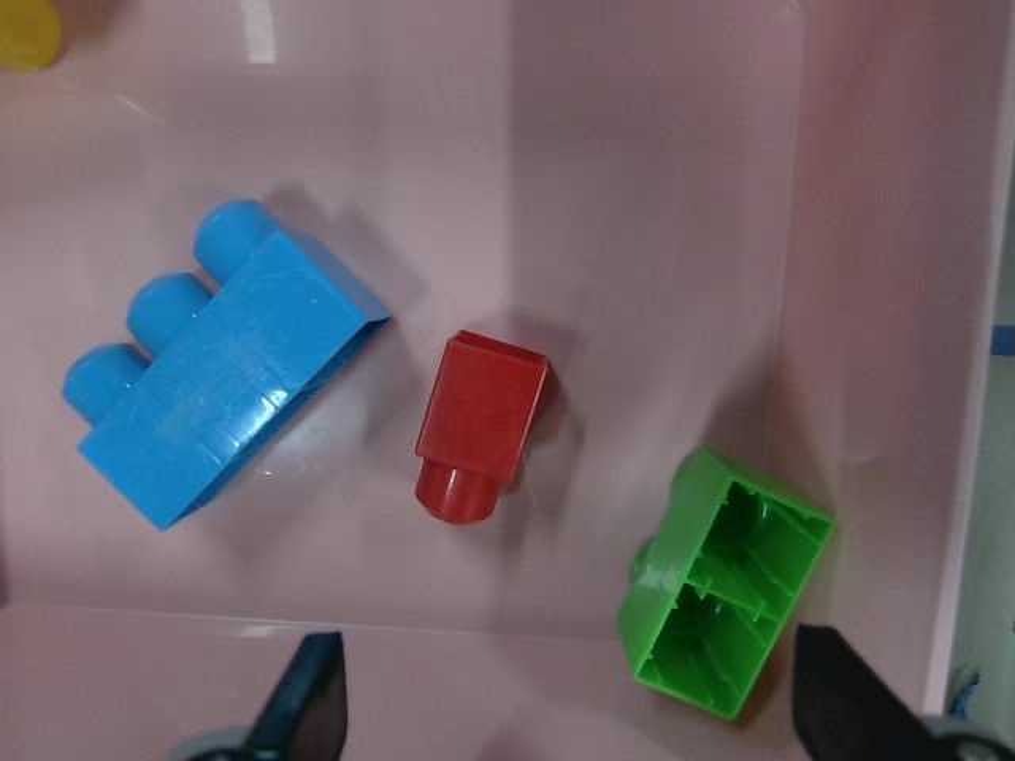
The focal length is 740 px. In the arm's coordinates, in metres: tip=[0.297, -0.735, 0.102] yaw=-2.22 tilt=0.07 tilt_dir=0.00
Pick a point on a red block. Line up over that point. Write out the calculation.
Red block: at (484, 397)
Where the gripper would land: (557, 529)
Gap right in the picture ≈ -0.021 m
Gap up in the picture ≈ 0.051 m
Picture right, in the arm's axes = (cos(yaw), sin(yaw)) = (cos(-2.22), sin(-2.22)) = (-0.605, -0.797)
Picture up, in the arm's axes = (-sin(yaw), cos(yaw)) = (0.797, -0.605)
Move = gap right × picture right + gap up × picture up = -0.021 × (-0.605, -0.797) + 0.051 × (0.797, -0.605) = (0.053, -0.014) m
Target = tip + move = (0.297, -0.735) + (0.053, -0.014) = (0.350, -0.749) m
Distance to move = √(0.053² + (-0.014)²) = 0.055 m
Already lined up (within 0.02 m)? 0.055 ≥ 0.02, so no
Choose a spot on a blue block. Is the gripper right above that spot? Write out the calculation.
Blue block: at (241, 355)
Where the gripper would land: (557, 529)
Gap right in the picture ≈ -0.094 m
Gap up in the picture ≈ 0.064 m
Picture right, in the arm's axes = (cos(yaw), sin(yaw)) = (cos(-2.22), sin(-2.22)) = (-0.605, -0.797)
Picture up, in the arm's axes = (-sin(yaw), cos(yaw)) = (0.797, -0.605)
Move = gap right × picture right + gap up × picture up = -0.094 × (-0.605, -0.797) + 0.064 × (0.797, -0.605) = (0.108, 0.036) m
Target = tip + move = (0.297, -0.735) + (0.108, 0.036) = (0.405, -0.699) m
Distance to move = √(0.108² + 0.036²) = 0.114 m
Lined up (within 0.02 m)? 0.114 ≥ 0.02, so no
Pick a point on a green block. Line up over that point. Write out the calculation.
Green block: at (720, 577)
Where the gripper would land: (557, 529)
Gap right in the picture ≈ 0.045 m
Gap up in the picture ≈ -0.001 m
Picture right, in the arm's axes = (cos(yaw), sin(yaw)) = (cos(-2.22), sin(-2.22)) = (-0.605, -0.797)
Picture up, in the arm's axes = (-sin(yaw), cos(yaw)) = (0.797, -0.605)
Move = gap right × picture right + gap up × picture up = 0.045 × (-0.605, -0.797) + (-0.001) × (0.797, -0.605) = (-0.028, -0.035) m
Target = tip + move = (0.297, -0.735) + (-0.028, -0.035) = (0.269, -0.770) m
Distance to move = √((-0.028)² + (-0.035)²) = 0.045 m
Already lined up (within 0.02 m)? 0.045 ≥ 0.02, so no
